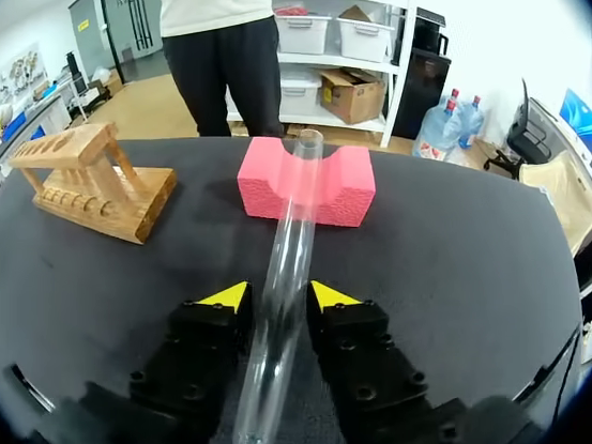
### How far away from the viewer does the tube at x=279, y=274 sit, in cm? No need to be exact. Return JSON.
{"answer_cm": 11}

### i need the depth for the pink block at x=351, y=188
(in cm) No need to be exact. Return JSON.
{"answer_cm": 13}

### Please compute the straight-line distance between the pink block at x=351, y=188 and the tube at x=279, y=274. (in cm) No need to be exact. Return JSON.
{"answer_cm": 6}

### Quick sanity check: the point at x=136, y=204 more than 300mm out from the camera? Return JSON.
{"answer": false}

